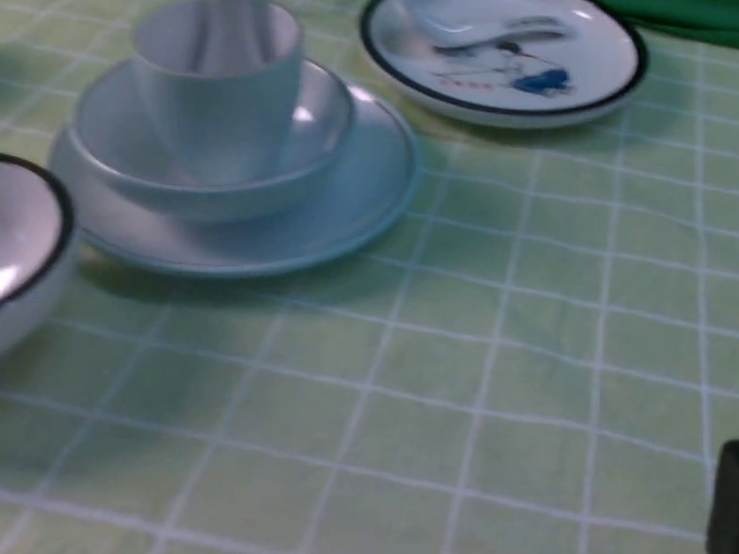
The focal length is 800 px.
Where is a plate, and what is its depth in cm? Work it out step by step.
Position in the image: (531, 83)
Edges: (360, 29), (645, 73)
Apparent span = √((645 - 360)² + (73 - 29)²) = 288 px
Actual span ≈ 18.3 cm
Distance from the camera = focal length · actual span / apparent span = 800 · 18.3 / 288 = 50.8 cm
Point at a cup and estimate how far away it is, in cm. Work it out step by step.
Position in the image: (221, 116)
Edges: (139, 95), (299, 88)
Apparent span = √((299 - 139)² + (95 - 88)²) = 160 px
Actual span ≈ 6.8 cm
Distance from the camera = focal length · actual span / apparent span = 800 · 6.8 / 160 = 34.0 cm
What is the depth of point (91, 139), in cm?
35.9
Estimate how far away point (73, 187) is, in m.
0.383
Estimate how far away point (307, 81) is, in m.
0.411
